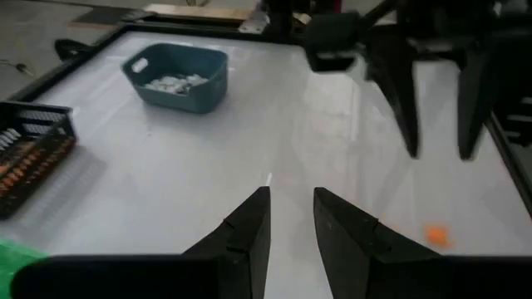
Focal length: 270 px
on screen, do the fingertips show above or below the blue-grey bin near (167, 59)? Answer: In the photo, the fingertips are below the blue-grey bin near (167, 59).
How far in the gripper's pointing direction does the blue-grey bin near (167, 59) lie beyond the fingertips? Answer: That'd be 0.394 metres.
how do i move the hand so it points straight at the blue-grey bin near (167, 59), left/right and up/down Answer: 0.186 metres left and 0.048 metres up.
